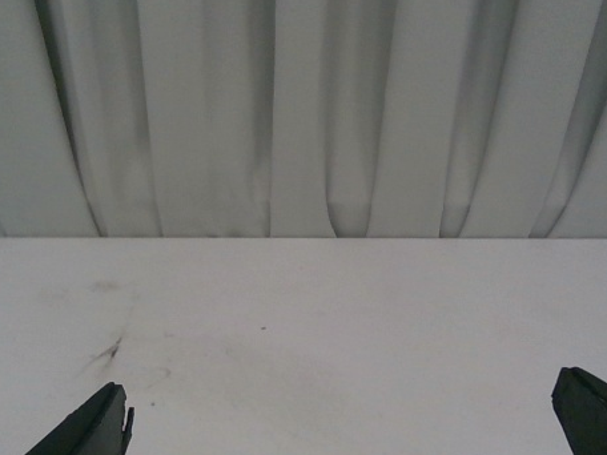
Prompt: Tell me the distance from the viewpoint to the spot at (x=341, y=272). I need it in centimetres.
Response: The depth is 64.1cm.

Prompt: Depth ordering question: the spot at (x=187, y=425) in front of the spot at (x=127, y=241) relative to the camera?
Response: yes

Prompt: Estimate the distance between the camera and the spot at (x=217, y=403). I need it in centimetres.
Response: Its depth is about 44.3cm.

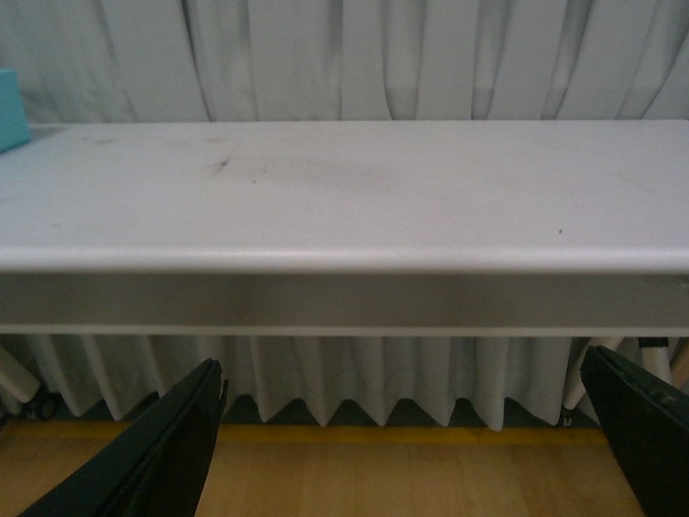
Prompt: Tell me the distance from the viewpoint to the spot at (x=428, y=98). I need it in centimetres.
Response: The depth is 68.7cm.

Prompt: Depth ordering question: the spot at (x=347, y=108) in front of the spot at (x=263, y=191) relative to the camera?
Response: no

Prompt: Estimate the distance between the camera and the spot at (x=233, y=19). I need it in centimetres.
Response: Its depth is about 62.1cm.

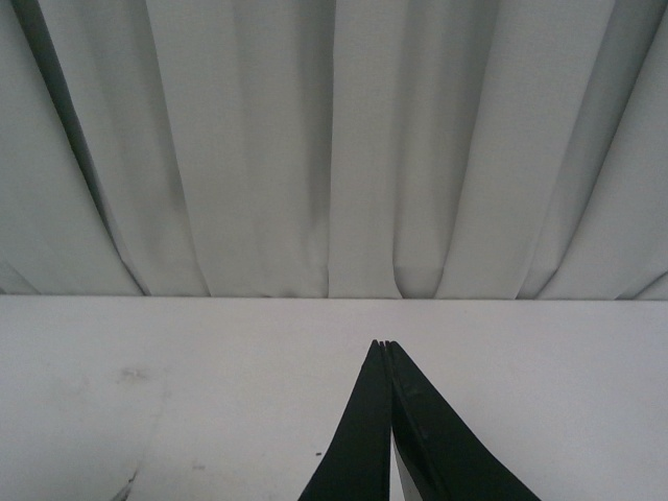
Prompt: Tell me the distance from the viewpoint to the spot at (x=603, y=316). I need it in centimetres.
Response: The depth is 49.3cm.

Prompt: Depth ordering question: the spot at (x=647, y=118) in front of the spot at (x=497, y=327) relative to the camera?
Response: yes

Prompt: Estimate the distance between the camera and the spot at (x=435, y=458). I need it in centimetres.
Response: Its depth is about 6.4cm.

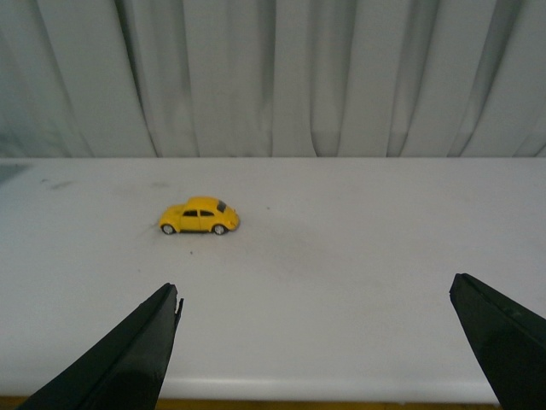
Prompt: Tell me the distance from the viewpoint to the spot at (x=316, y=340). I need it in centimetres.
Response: The depth is 38.8cm.

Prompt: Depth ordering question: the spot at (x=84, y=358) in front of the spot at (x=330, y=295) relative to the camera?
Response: yes

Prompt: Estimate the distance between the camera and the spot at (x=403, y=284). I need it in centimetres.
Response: Its depth is about 46.2cm.

